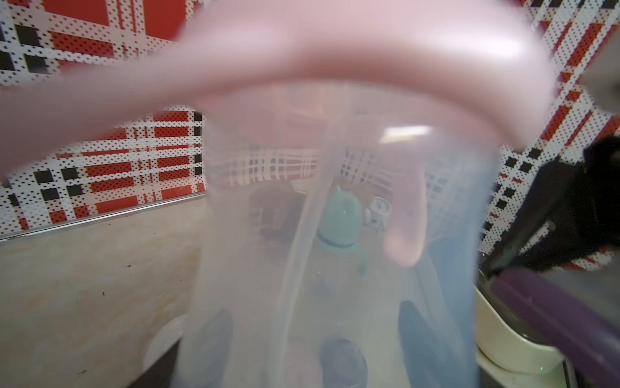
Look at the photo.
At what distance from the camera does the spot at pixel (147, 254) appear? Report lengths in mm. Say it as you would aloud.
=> three hundred sixty-nine millimetres
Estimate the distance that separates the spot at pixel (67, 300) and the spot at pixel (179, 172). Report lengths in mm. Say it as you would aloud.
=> three hundred seventeen millimetres
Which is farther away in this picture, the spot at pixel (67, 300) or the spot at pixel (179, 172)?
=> the spot at pixel (179, 172)
